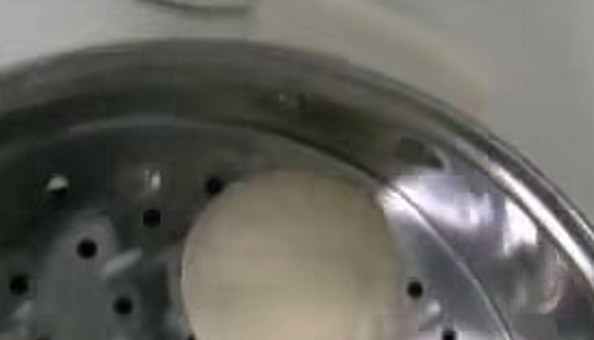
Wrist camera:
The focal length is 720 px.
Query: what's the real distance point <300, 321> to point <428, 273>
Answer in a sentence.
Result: The straight-line distance between point <300, 321> and point <428, 273> is 2.6 inches.
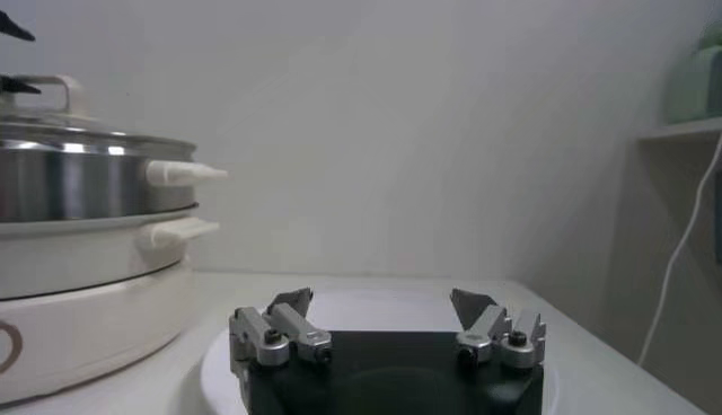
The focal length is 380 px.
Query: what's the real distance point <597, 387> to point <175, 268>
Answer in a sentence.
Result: The straight-line distance between point <597, 387> and point <175, 268> is 17.3 inches.
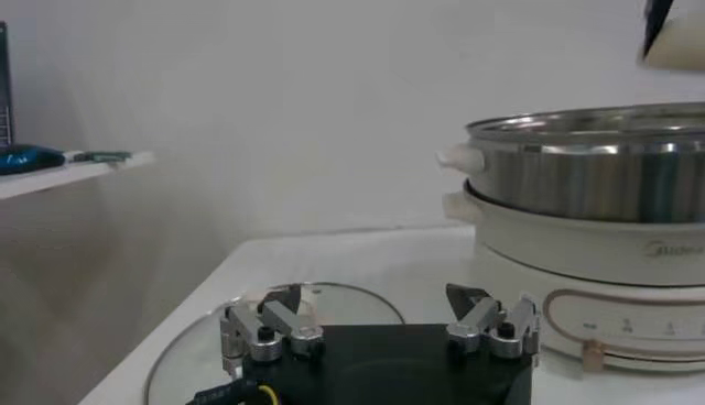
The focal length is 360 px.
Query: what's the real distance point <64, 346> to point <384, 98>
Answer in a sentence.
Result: The straight-line distance between point <64, 346> and point <384, 98> is 39.9 inches.
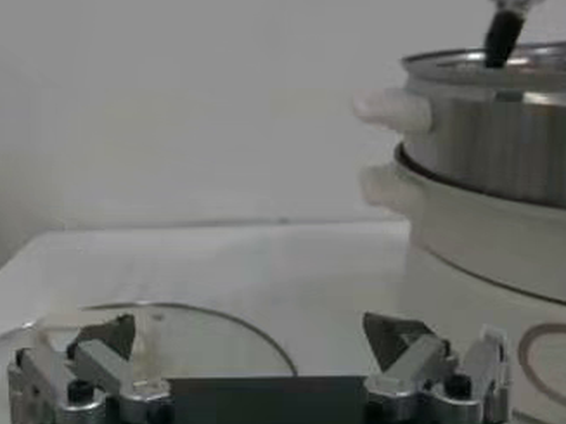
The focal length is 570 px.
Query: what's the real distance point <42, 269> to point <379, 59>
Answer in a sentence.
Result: The straight-line distance between point <42, 269> and point <379, 59> is 18.5 inches.
